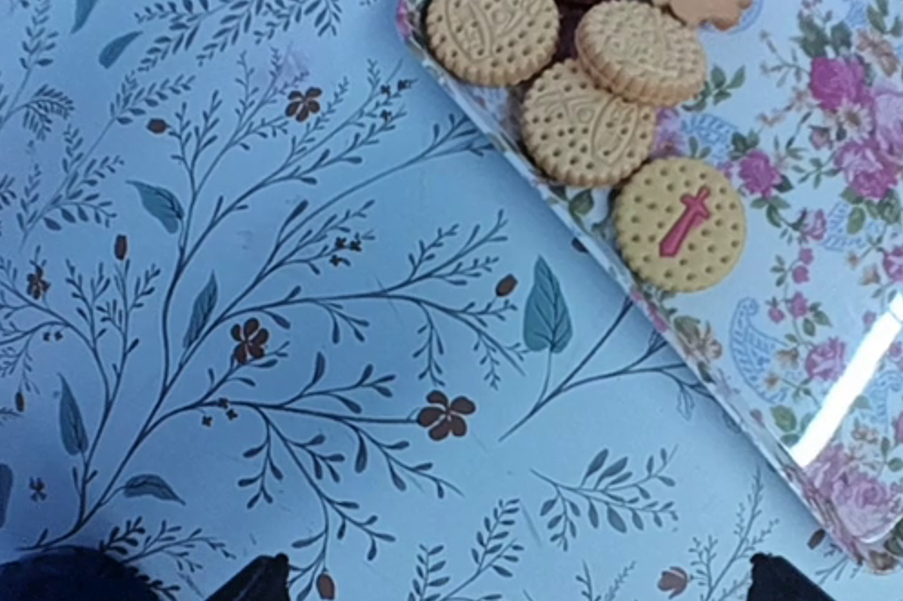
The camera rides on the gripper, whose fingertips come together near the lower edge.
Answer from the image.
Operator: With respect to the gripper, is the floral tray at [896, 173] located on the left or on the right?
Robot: My answer: right.
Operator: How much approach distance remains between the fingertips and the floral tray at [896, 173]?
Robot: Estimated 0.158 metres.
